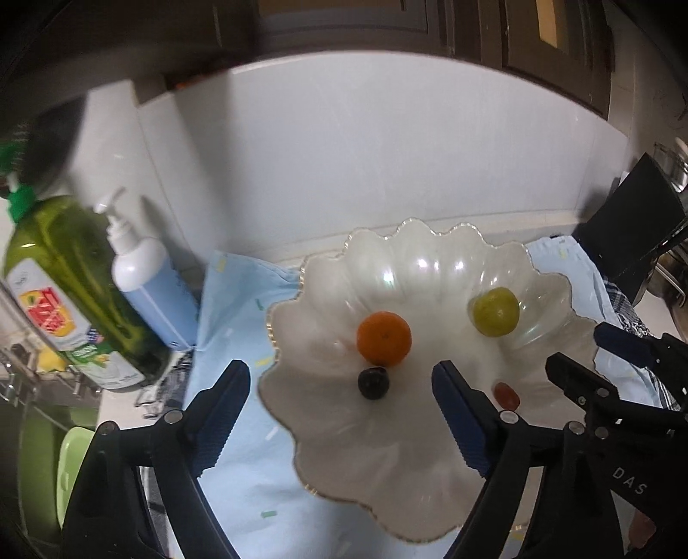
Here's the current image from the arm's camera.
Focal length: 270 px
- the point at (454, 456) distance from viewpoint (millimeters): 160
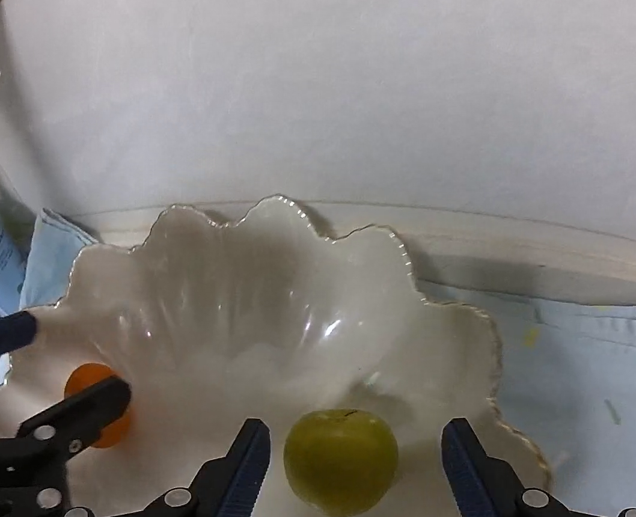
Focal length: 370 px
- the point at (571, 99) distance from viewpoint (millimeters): 129
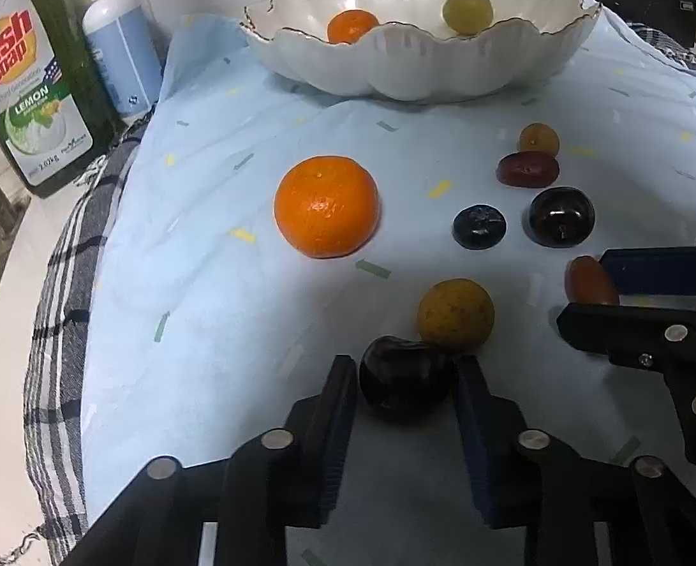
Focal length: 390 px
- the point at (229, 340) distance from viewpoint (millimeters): 148
